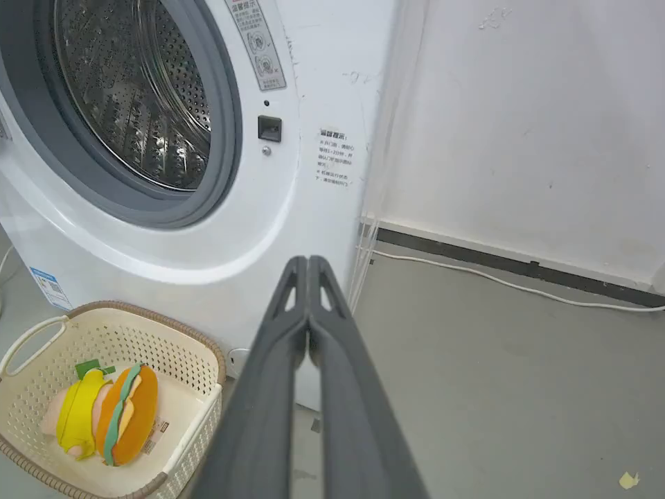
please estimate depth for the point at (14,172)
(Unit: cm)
48.0 centimetres
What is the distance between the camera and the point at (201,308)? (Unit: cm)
49.4 centimetres
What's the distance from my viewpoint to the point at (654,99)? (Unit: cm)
65.4 centimetres
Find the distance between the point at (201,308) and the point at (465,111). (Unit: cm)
65.2 centimetres
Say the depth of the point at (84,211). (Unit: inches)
19.2 inches
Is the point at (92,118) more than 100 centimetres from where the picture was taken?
No
